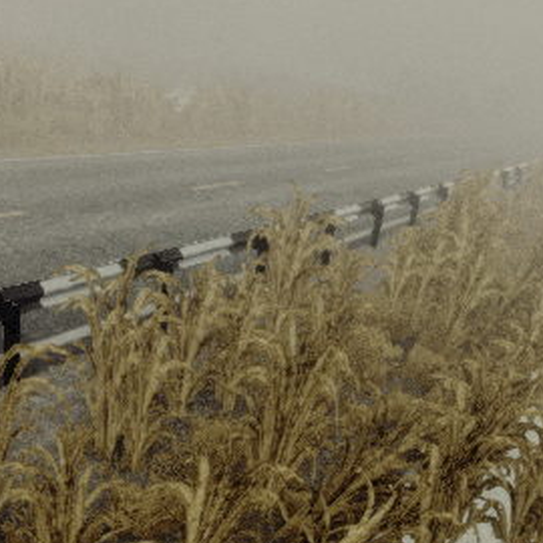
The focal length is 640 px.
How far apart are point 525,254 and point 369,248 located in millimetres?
3463

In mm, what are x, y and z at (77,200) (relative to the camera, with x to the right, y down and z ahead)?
(-3378, -1275, 11968)

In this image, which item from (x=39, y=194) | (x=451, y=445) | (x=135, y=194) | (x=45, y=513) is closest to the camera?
(x=45, y=513)

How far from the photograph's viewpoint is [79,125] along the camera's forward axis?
62.7 ft

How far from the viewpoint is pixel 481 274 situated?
310 inches

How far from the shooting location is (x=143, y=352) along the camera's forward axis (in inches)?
210

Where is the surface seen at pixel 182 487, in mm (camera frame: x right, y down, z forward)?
(-490, 1237, 3746)

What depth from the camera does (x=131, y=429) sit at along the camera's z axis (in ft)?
17.9

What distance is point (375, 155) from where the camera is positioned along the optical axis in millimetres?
23492

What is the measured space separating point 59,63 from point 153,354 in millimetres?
27090

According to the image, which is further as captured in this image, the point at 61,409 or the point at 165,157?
the point at 165,157

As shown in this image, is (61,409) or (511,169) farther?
(511,169)

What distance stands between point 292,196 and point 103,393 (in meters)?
10.1

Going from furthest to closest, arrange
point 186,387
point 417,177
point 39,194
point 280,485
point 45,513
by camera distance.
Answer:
point 417,177
point 39,194
point 186,387
point 280,485
point 45,513

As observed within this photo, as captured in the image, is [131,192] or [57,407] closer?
[57,407]

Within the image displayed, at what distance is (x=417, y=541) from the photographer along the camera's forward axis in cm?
484

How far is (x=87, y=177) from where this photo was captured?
45.0 feet

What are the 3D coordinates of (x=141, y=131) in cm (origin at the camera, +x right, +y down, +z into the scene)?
(-392, -437, 2078)

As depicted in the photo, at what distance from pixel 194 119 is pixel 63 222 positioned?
1361 centimetres

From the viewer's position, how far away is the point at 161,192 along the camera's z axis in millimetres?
13444
